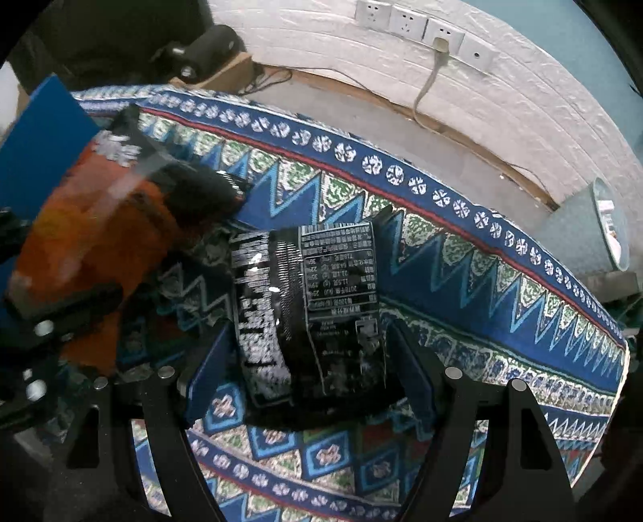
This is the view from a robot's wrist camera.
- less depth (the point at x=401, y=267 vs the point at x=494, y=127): The point at x=401, y=267
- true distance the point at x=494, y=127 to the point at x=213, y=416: 78.0cm
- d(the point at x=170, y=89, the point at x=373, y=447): 30.3cm
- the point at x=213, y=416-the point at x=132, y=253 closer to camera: The point at x=132, y=253
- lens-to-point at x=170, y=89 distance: 14.7cm
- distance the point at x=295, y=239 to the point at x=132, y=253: 8.0cm
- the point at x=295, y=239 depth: 10.1cm
